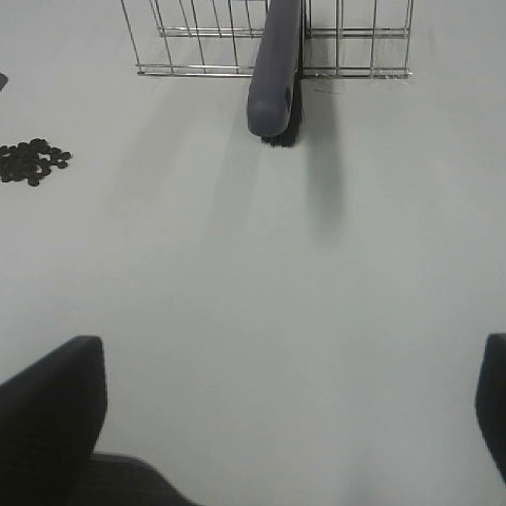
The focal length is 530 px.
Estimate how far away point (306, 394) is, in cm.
35.5
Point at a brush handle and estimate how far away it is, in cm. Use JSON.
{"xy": [271, 90], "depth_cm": 33.8}
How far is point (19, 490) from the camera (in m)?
0.084
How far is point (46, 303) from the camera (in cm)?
40.9
